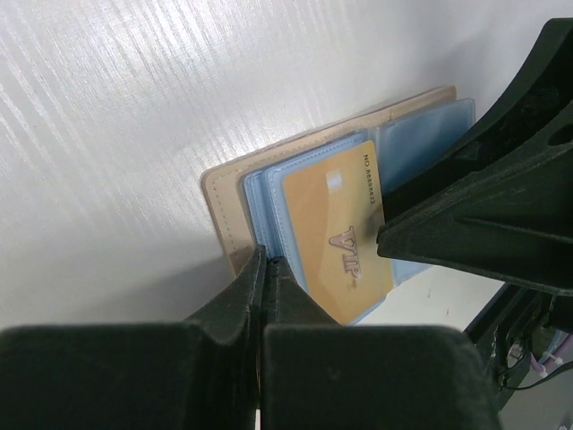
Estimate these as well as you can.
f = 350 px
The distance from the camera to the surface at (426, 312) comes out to 9.6 inches.
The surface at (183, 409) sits 1.3 inches from the camera.
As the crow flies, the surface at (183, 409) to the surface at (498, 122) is 6.9 inches.
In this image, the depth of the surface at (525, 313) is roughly 13.5 inches.
